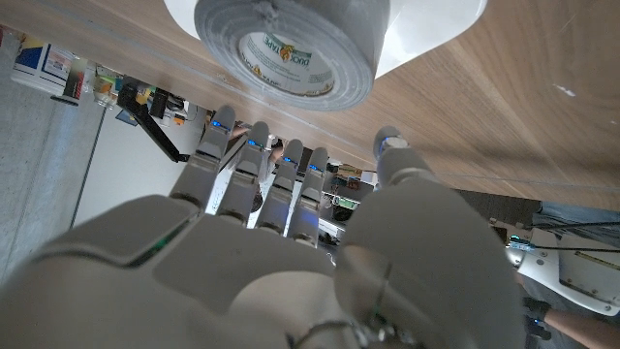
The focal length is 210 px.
[INFO] pixel 325,211 observed depth (m): 2.74
[INFO] range to pixel 59,214 (m): 1.55
[INFO] pixel 155,184 rearward offset from pixel 137,15 (m): 1.84
[INFO] pixel 63,224 depth (m): 1.65
[INFO] farther-by pixel 102,210 vs pixel 534,163 (m): 1.53
